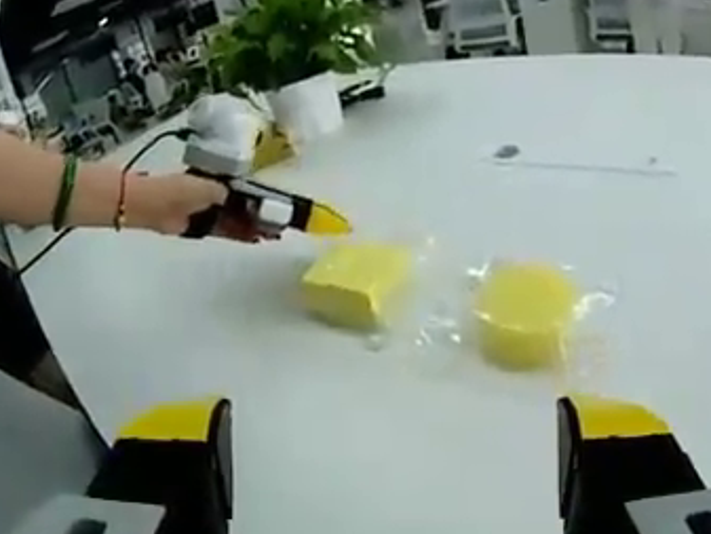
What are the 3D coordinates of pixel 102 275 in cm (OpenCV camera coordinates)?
(-43.2, 2.7, 67.4)

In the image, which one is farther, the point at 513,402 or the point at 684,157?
the point at 684,157

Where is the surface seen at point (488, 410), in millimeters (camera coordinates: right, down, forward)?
(91, 104, 294)

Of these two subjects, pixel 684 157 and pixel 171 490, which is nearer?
pixel 171 490

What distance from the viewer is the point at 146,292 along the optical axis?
58.1 cm

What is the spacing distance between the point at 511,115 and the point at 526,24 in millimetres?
2604

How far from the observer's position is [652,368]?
0.862 feet

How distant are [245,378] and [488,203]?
0.333 meters

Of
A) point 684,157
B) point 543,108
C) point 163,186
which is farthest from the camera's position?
point 543,108

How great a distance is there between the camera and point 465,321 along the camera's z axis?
0.370 metres

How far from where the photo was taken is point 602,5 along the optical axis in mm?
2287

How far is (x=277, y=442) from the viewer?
0.326 meters

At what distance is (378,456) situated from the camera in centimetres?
29.2

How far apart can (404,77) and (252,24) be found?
0.535m

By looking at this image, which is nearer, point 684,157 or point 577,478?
point 577,478

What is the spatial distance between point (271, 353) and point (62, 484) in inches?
9.37

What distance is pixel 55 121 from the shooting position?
180.46 inches

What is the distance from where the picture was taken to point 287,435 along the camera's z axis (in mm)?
329

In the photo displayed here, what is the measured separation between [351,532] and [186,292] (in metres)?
0.392

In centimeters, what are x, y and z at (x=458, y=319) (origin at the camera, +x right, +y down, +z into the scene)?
(8.8, 4.7, 37.6)

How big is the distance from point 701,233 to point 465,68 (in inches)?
34.56

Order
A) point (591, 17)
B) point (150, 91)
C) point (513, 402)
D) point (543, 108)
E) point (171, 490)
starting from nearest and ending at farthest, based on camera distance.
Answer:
point (171, 490) → point (513, 402) → point (543, 108) → point (591, 17) → point (150, 91)

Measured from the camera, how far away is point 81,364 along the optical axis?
0.481 metres
